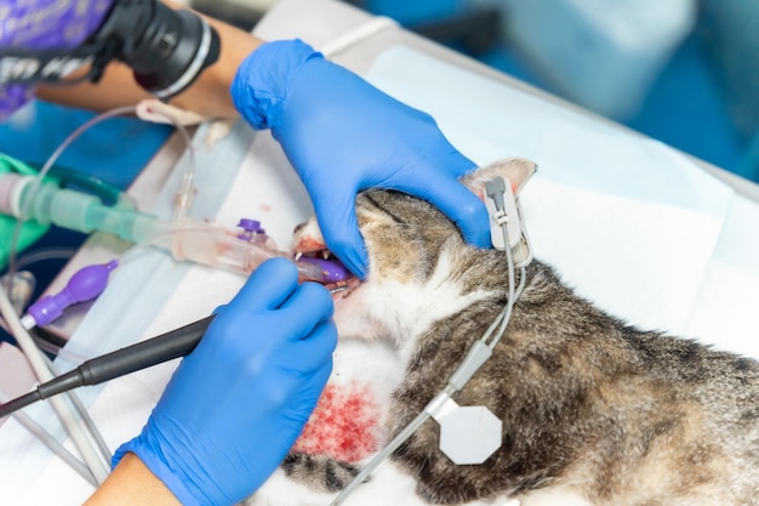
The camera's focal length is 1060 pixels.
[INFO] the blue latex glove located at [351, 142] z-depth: 58.2 cm.
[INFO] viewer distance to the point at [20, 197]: 62.5 cm.
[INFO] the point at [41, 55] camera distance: 52.2 cm.
